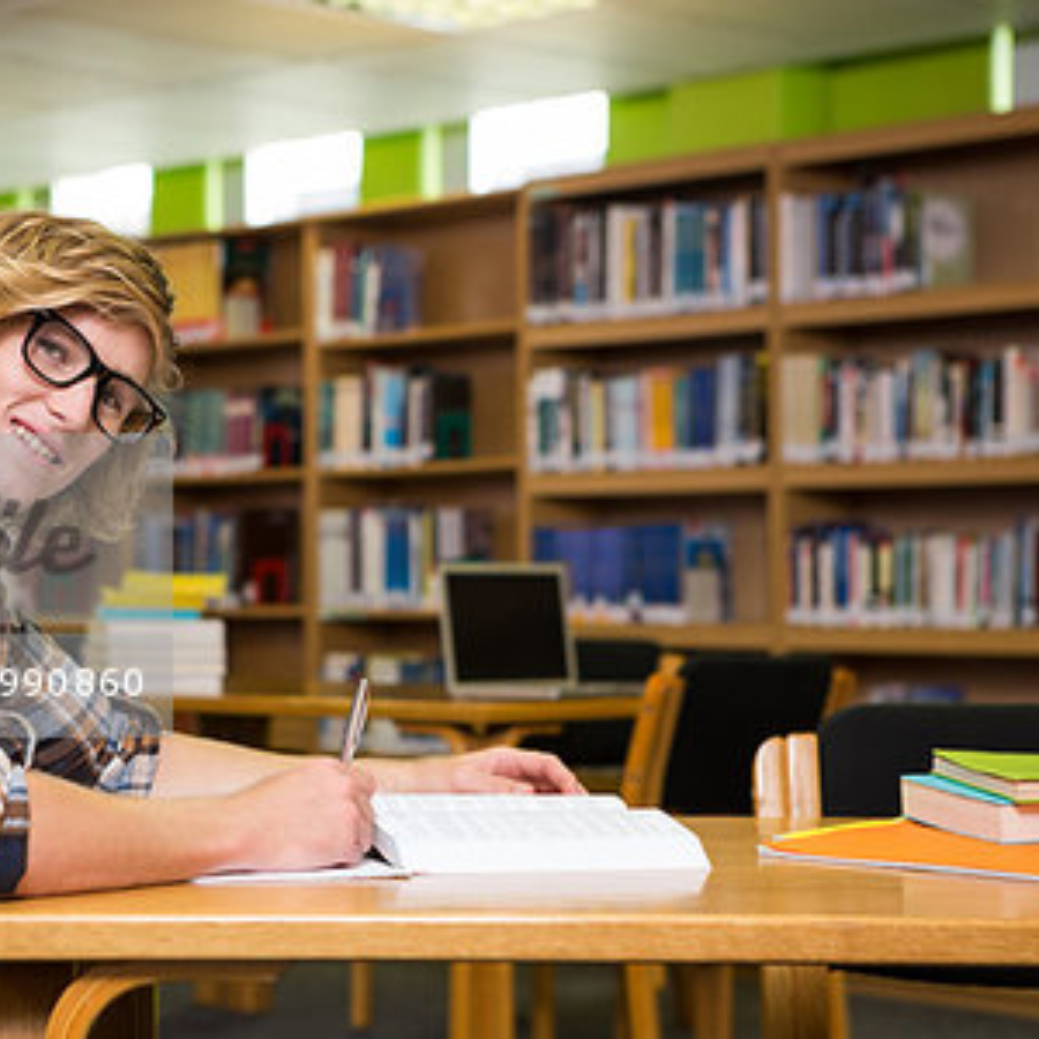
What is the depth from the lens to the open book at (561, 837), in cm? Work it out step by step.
Opposite edges: (373, 835), (696, 835)
Actual span across the line of sight ~ 24.1 cm
Apparent span = 696 - 373 = 323 px
Focal length ~ 2020 px
Distance from the camera = focal length * actual span / apparent span = 2020 * 24.1 / 323 = 150.7 cm
